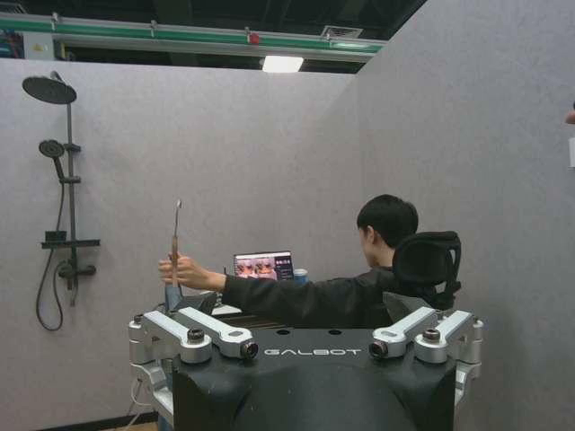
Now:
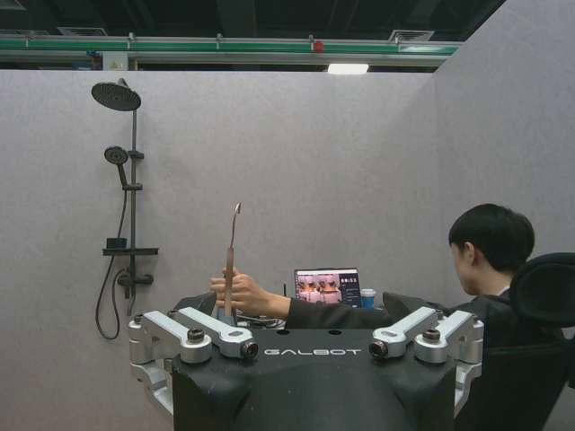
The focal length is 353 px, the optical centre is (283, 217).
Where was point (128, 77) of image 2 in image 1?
[60, 69]
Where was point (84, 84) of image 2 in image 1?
[11, 74]
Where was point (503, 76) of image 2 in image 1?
[407, 85]
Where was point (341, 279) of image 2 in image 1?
[276, 261]
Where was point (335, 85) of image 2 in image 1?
[269, 83]
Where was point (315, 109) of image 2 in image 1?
[250, 105]
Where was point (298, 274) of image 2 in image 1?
[237, 258]
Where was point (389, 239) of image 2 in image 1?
[319, 224]
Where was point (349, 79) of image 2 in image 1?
[282, 77]
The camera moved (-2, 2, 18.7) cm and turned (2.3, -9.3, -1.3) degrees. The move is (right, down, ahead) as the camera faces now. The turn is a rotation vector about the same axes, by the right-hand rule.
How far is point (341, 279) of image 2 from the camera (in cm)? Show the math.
Match in image 1: (276, 261)
Lens distortion: small
Corrected for the turn = (276, 261) rotated by (-2.3, 9.3, 1.3) degrees = (333, 276)
Shift in x = 333 − 341 = -8 px, too small to triangulate
Estimated depth ≈ 190.5 cm
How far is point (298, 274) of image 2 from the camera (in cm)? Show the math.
Match in image 1: (237, 258)
Lens distortion: small
Corrected for the turn = (237, 258) rotated by (-2.3, 9.3, 1.3) degrees = (293, 272)
Shift in x = 293 − 298 = -5 px, too small to triangulate
Estimated depth ≈ 190.1 cm
